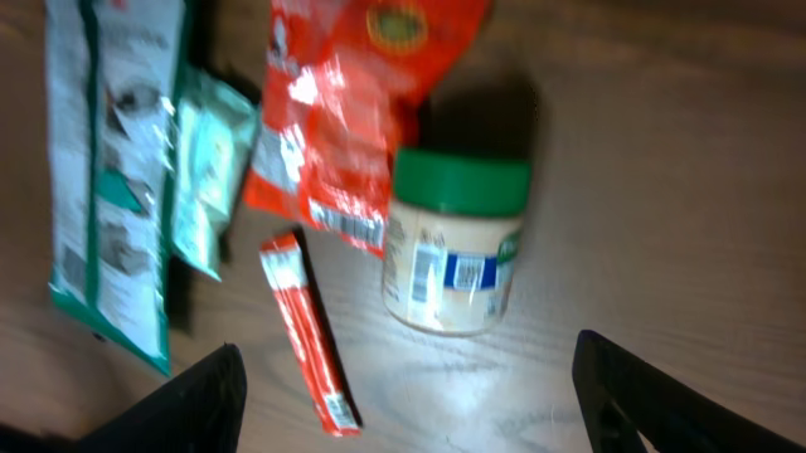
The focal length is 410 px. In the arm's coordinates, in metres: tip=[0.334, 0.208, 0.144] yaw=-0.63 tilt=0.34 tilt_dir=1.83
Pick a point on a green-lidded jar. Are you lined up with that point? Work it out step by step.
Green-lidded jar: at (454, 246)
Spot straight below the gripper: (453, 264)
Gap right in the image ≈ 0.000 m
Gap up in the image ≈ 0.007 m
Image right, in the arm's axes = (cos(yaw), sin(yaw)) = (cos(-0.63), sin(-0.63)) = (0.808, -0.589)
Image up, in the arm's axes = (-sin(yaw), cos(yaw)) = (0.589, 0.808)
Move = gap right · image right + gap up · image up = 0.000 · (0.808, -0.589) + 0.007 · (0.589, 0.808) = (0.004, 0.006) m
New position = tip + move = (0.334, 0.208) + (0.004, 0.006) = (0.338, 0.214) m
Length of the move = √(0.004² + 0.006²) = 0.007 m
Lined up (within 0.02 m)? 0.007 < 0.02, so yes
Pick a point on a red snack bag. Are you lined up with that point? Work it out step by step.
Red snack bag: at (341, 126)
Spot straight below the gripper: (453, 264)
Gap right in the image ≈ -0.062 m
Gap up in the image ≈ 0.058 m
Image right, in the arm's axes = (cos(yaw), sin(yaw)) = (cos(-0.63), sin(-0.63)) = (0.808, -0.589)
Image up, in the arm's axes = (-sin(yaw), cos(yaw)) = (0.589, 0.808)
Move = gap right · image right + gap up · image up = -0.062 · (0.808, -0.589) + 0.058 · (0.589, 0.808) = (-0.016, 0.083) m
New position = tip + move = (0.334, 0.208) + (-0.016, 0.083) = (0.318, 0.291) m
Length of the move = √((-0.016)² + 0.083²) = 0.085 m
Lined up (within 0.02 m)? 0.085 ≥ 0.02, so no
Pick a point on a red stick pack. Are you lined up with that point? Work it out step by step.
Red stick pack: at (309, 332)
Spot straight below the gripper: (453, 264)
Gap right in the image ≈ -0.104 m
Gap up in the image ≈ -0.077 m
Image right, in the arm's axes = (cos(yaw), sin(yaw)) = (cos(-0.63), sin(-0.63)) = (0.808, -0.589)
Image up, in the arm's axes = (-sin(yaw), cos(yaw)) = (0.589, 0.808)
Move = gap right · image right + gap up · image up = -0.104 · (0.808, -0.589) + (-0.077) · (0.589, 0.808) = (-0.129, -0.001) m
New position = tip + move = (0.334, 0.208) + (-0.129, -0.001) = (0.205, 0.207) m
Length of the move = √((-0.129)² + (-0.001)²) = 0.129 m
Lined up (within 0.02 m)? 0.129 ≥ 0.02, so no
